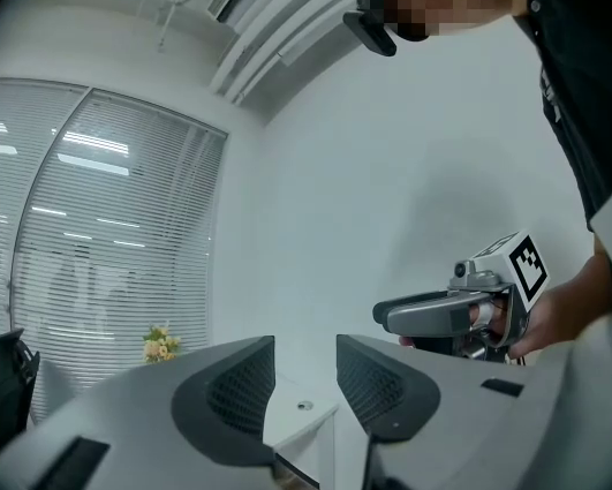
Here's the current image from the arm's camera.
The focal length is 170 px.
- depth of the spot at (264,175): 120 centimeters
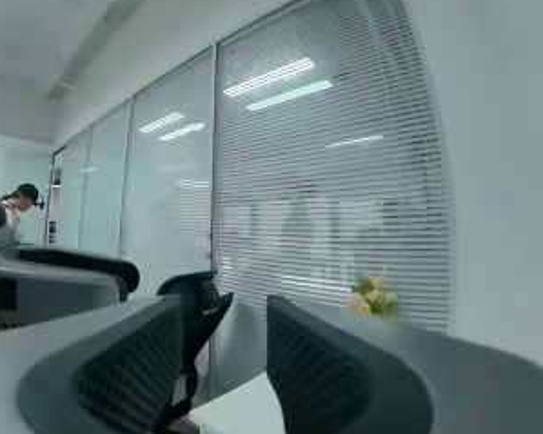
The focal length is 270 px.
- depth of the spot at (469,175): 81 centimeters
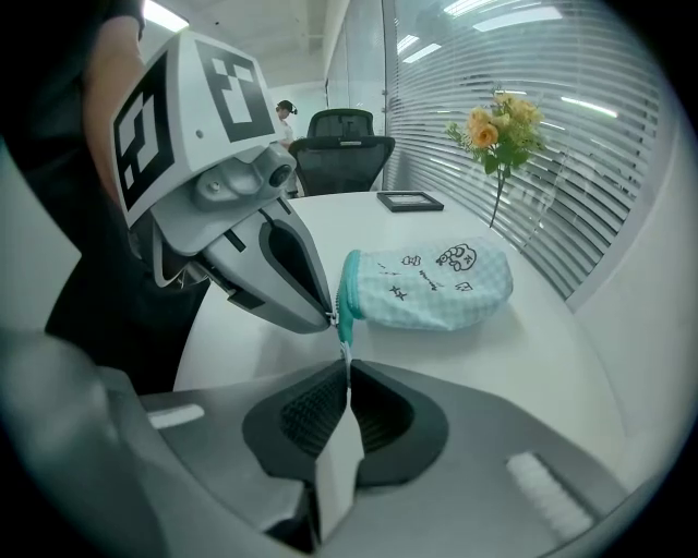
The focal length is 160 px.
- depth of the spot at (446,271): 16 centimeters
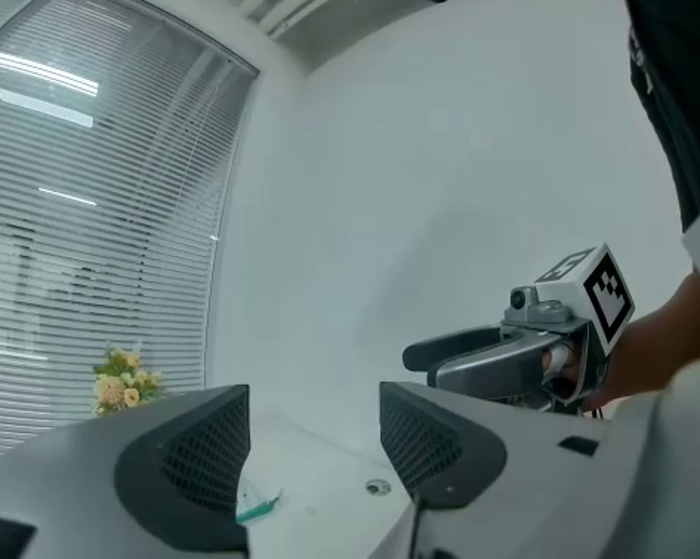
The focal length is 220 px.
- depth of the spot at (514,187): 50 centimeters
